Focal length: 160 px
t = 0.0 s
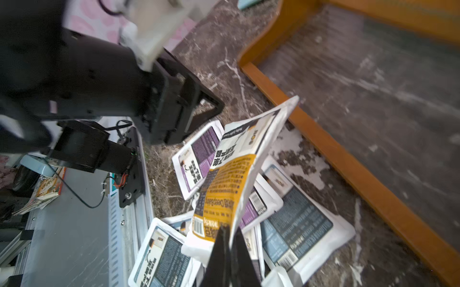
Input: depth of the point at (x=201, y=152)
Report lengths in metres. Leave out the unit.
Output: 0.293
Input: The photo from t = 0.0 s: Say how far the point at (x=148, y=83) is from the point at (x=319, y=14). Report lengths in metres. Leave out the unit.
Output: 0.324
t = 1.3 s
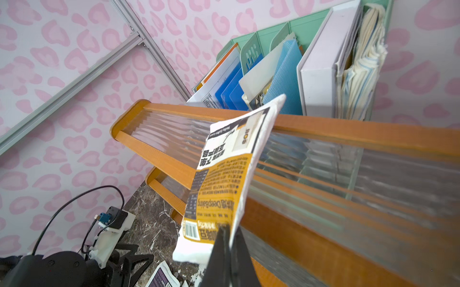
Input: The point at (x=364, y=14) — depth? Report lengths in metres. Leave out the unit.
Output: 0.253
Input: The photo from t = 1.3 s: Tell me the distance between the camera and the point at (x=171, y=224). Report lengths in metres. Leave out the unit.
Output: 0.513
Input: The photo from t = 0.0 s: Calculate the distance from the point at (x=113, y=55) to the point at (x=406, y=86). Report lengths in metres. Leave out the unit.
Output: 0.300
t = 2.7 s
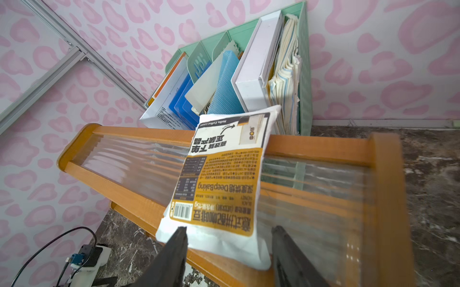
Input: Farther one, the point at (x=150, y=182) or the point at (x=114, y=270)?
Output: point at (x=114, y=270)
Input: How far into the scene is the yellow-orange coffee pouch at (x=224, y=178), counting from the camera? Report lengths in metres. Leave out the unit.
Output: 0.123
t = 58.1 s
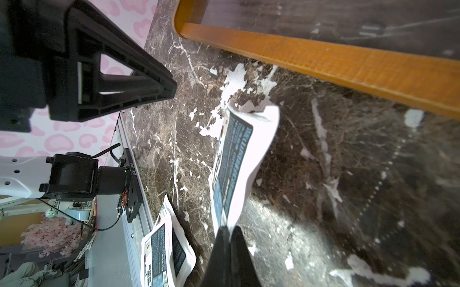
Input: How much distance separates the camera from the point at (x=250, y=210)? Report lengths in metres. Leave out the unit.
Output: 0.158
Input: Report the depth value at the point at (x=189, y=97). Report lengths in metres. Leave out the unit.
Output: 0.272
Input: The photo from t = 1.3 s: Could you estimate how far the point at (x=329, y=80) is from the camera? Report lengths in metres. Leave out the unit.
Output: 0.214
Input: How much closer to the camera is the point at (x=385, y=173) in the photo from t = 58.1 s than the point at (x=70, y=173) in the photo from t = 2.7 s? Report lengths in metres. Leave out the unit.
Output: 0.205
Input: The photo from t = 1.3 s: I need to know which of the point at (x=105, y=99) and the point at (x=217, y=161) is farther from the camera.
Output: point at (x=105, y=99)
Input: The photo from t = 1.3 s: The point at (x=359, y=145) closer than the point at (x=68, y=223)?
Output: Yes
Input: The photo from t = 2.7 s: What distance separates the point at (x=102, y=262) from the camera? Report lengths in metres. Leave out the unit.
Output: 0.325
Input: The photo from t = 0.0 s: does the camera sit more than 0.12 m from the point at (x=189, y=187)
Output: Yes
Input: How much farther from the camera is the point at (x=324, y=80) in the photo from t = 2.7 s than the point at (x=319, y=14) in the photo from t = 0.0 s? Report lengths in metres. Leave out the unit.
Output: 0.093
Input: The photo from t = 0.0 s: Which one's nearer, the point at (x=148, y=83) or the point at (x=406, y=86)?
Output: point at (x=148, y=83)
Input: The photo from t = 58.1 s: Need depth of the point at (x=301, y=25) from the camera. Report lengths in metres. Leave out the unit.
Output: 0.149
